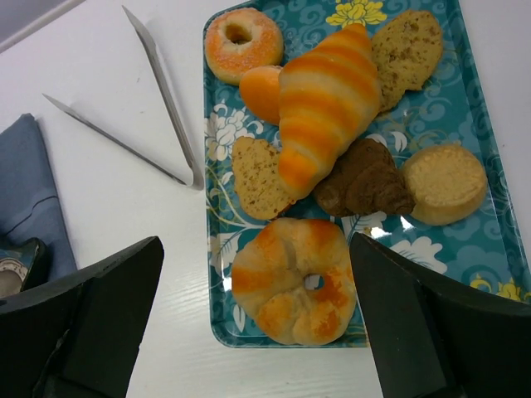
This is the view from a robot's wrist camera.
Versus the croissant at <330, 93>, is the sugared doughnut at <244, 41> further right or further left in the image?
left

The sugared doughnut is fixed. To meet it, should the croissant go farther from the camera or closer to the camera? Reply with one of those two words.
farther

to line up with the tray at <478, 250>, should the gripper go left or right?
right

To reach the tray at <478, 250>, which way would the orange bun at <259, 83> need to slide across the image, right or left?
right

